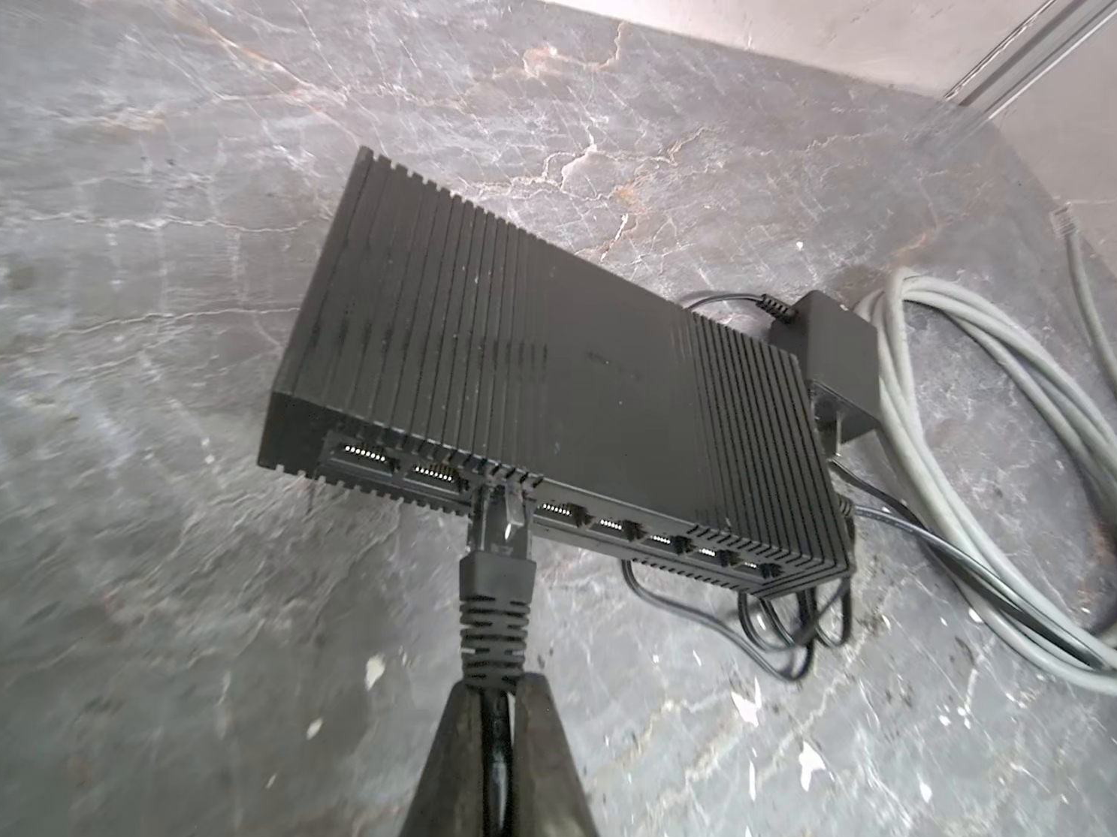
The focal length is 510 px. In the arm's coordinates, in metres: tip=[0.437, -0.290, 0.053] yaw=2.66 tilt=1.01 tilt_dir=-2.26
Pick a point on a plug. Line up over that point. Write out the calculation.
Plug: at (497, 538)
Where the gripper would land: (494, 718)
Gap right in the image: about -0.003 m
Gap up in the image: about 0.029 m
Image right, in the arm's axes = (cos(yaw), sin(yaw)) = (cos(2.66), sin(2.66)) = (-0.886, 0.463)
Image up, in the arm's axes = (-sin(yaw), cos(yaw)) = (-0.463, -0.886)
Move = gap right * image right + gap up * image up = -0.003 * (-0.886, 0.463) + 0.029 * (-0.463, -0.886) = (-0.011, -0.027) m
New position = tip + move = (0.437, -0.290) + (-0.011, -0.027) = (0.426, -0.317) m
Distance to move = sqrt((-0.011)^2 + (-0.027)^2) = 0.029 m
Lined up already (within 0.02 m)? 0.029 >= 0.02, so no
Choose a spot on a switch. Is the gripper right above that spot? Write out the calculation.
Switch: at (561, 367)
Where the gripper would land: (494, 718)
Gap right in the image: about 0.010 m
Gap up in the image: about 0.066 m
Image right, in the arm's axes = (cos(yaw), sin(yaw)) = (cos(2.66), sin(2.66)) = (-0.886, 0.463)
Image up, in the arm's axes = (-sin(yaw), cos(yaw)) = (-0.463, -0.886)
Move = gap right * image right + gap up * image up = 0.010 * (-0.886, 0.463) + 0.066 * (-0.463, -0.886) = (-0.039, -0.054) m
New position = tip + move = (0.437, -0.290) + (-0.039, -0.054) = (0.398, -0.344) m
Distance to move = sqrt((-0.039)^2 + (-0.054)^2) = 0.067 m
Lined up (within 0.02 m)? 0.067 >= 0.02, so no
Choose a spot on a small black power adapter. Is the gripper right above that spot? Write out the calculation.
Small black power adapter: at (834, 359)
Where the gripper would land: (494, 718)
Gap right in the image: about 0.139 m
Gap up in the image: about 0.113 m
Image right, in the arm's axes = (cos(yaw), sin(yaw)) = (cos(2.66), sin(2.66)) = (-0.886, 0.463)
Image up, in the arm's axes = (-sin(yaw), cos(yaw)) = (-0.463, -0.886)
Move = gap right * image right + gap up * image up = 0.139 * (-0.886, 0.463) + 0.113 * (-0.463, -0.886) = (-0.175, -0.036) m
New position = tip + move = (0.437, -0.290) + (-0.175, -0.036) = (0.262, -0.326) m
Distance to move = sqrt((-0.175)^2 + (-0.036)^2) = 0.179 m
Lined up (within 0.02 m)? 0.179 >= 0.02, so no
